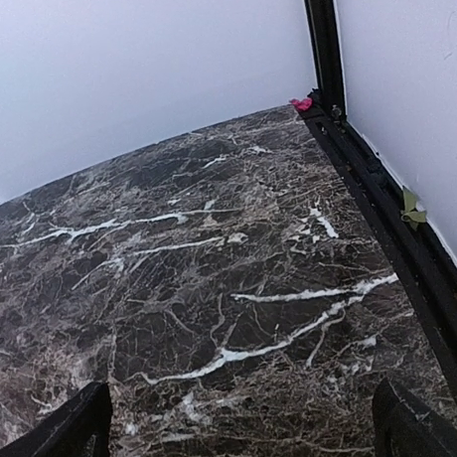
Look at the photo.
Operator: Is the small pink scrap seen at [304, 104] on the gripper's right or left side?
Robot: right
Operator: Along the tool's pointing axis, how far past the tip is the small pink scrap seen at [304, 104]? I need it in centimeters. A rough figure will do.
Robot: 40 centimeters
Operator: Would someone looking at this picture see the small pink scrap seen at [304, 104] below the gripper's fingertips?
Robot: no
